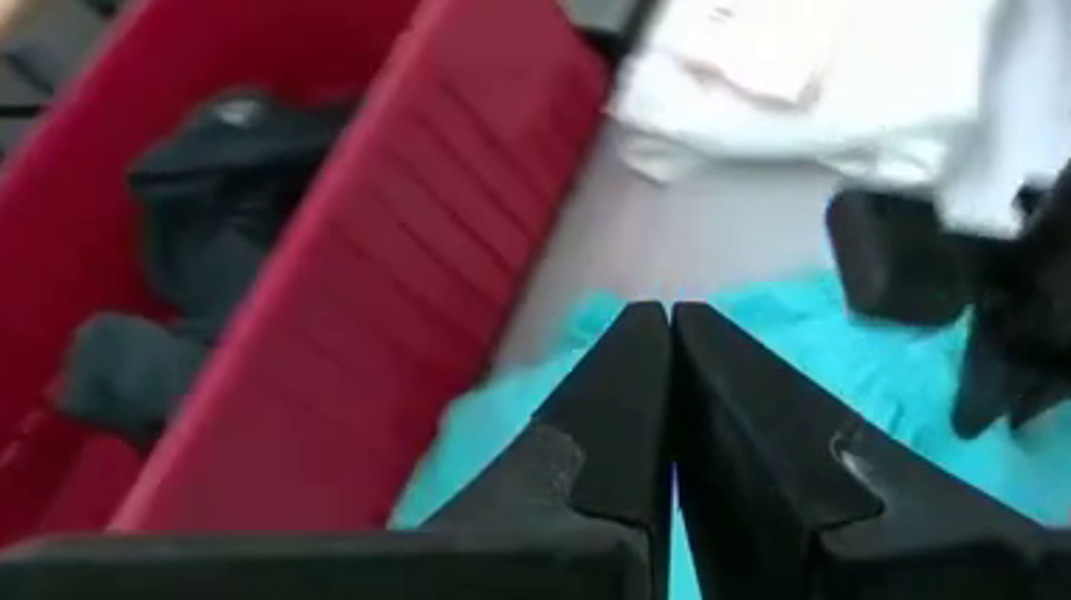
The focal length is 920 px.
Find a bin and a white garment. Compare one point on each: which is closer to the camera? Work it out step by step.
Bin: pixel (381, 1), depth ≈ 79.8 cm
White garment: pixel (818, 38), depth ≈ 64.6 cm
Compare the depths: 64.6 < 79.8
Closer: white garment
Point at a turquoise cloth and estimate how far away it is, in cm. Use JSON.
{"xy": [883, 364], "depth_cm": 49.8}
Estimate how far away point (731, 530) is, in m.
0.077
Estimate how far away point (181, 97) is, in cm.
88.8
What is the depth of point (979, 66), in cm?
59.9
